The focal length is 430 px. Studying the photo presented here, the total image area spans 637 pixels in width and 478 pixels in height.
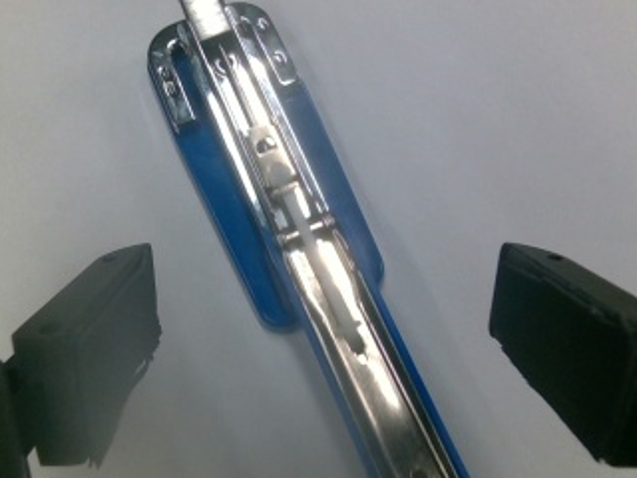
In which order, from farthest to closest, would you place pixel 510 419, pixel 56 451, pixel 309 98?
1. pixel 309 98
2. pixel 510 419
3. pixel 56 451

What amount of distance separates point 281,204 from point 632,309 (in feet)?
0.293

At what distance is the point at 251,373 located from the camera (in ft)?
0.494

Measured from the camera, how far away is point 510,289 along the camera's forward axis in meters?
0.094

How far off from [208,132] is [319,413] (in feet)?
0.356

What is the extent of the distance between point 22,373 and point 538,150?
18.1 centimetres

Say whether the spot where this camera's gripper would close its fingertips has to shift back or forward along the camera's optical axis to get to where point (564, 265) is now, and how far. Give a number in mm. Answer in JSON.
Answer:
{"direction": "back", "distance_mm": 26}

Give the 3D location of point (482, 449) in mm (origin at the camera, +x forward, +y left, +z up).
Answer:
(146, -54, -69)

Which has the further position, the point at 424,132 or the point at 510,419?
the point at 424,132

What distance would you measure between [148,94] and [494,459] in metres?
0.190

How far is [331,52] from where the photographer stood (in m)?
0.186

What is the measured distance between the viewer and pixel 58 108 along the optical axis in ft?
0.582

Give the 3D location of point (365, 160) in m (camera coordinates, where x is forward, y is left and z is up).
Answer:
(0.173, -0.018, 0.031)

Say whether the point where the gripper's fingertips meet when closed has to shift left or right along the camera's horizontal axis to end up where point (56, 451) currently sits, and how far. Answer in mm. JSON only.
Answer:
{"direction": "left", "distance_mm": 42}

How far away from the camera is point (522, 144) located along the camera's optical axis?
17.6 centimetres

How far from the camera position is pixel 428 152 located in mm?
175

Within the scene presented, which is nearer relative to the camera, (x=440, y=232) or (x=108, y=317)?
(x=108, y=317)

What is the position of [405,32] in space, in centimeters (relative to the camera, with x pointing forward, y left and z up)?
(19.0, -3.7, 8.9)

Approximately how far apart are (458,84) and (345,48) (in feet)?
0.163

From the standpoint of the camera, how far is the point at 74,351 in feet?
0.204

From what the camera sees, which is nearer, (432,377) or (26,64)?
(432,377)

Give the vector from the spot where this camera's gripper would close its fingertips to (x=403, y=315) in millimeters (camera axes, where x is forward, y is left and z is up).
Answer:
(45, -30, -21)

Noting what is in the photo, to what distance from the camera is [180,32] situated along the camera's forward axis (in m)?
0.157

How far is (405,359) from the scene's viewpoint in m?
0.123

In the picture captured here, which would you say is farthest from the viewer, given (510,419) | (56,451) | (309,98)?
(309,98)

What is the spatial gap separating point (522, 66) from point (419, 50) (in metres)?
0.043

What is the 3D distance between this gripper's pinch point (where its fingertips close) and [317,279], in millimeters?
16
